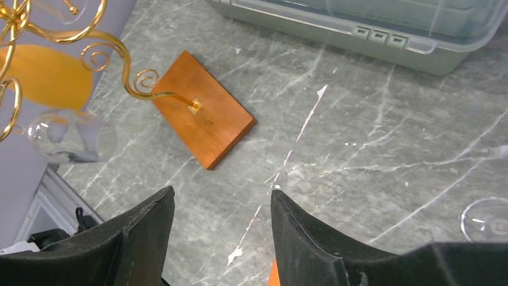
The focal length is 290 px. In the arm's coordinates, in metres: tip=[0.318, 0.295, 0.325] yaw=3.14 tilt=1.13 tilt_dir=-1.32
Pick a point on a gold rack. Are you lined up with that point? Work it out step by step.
Gold rack: pixel (16, 26)
Where the gripper would land if it went straight down: (327, 207)
Offset right in the image ≈ -0.211 m
Offset up in the image ≈ 0.160 m
Image right, in the arm's axes = (cos(yaw), sin(yaw)) = (cos(3.14), sin(3.14)) = (-1.000, 0.002)
Image up, in the arm's axes = (-sin(yaw), cos(yaw)) = (-0.002, -1.000)
Move = offset right × image right + offset up × image up = -0.211 × (-1.000, 0.002) + 0.160 × (-0.002, -1.000) = (0.211, -0.160) m
New position = tip + move = (0.318, 0.295) + (0.211, -0.160) = (0.529, 0.135) m
Length of the move = √(0.211² + (-0.160)²) = 0.265 m
Lined up (within 0.02 m)? 0.265 ≥ 0.02, so no
